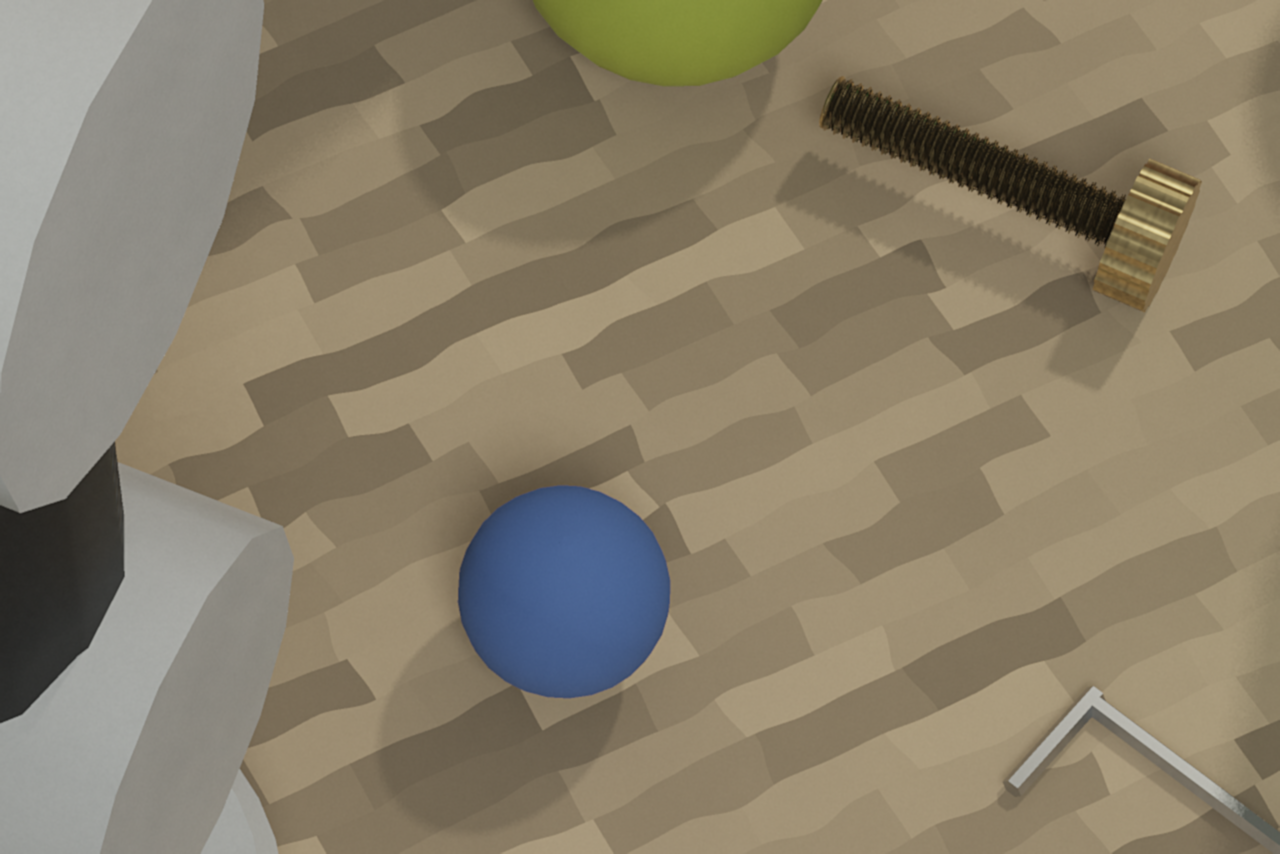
Camera distance of the ball located at (564, 592) (inches)? Number only. Answer: 30
Camera distance of point (1140, 690) (inches)? Number only. Answer: 32
Camera distance of the bolt located at (1033, 187) (inches)? Number only. Answer: 33
Camera distance of point (285, 684) (inches)? Number only. Answer: 32
Camera distance of point (248, 770) (inches)? Number only. Answer: 31
